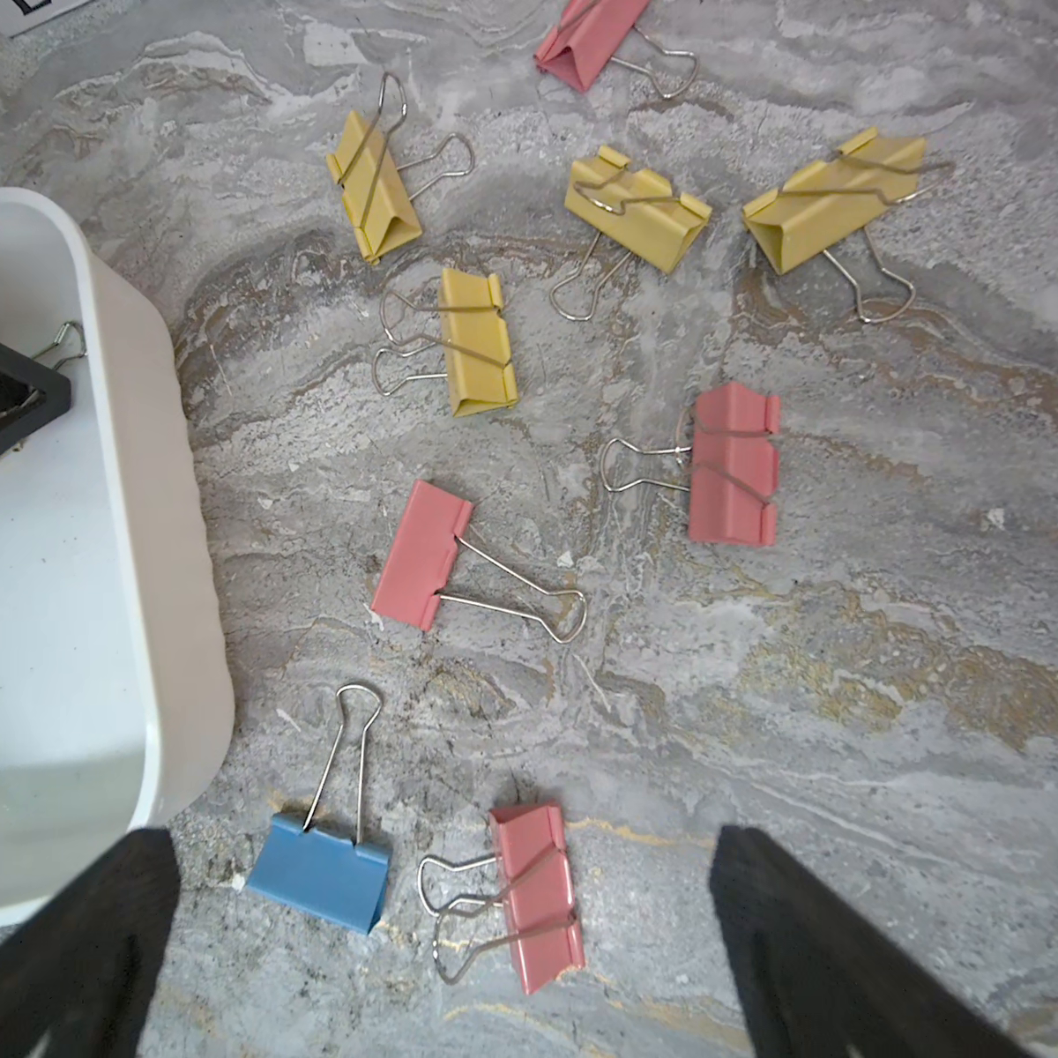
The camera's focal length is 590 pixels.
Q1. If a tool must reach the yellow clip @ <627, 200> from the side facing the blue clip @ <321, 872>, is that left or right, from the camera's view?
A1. Left.

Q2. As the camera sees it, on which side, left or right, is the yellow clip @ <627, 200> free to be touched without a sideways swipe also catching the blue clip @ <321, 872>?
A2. Right.

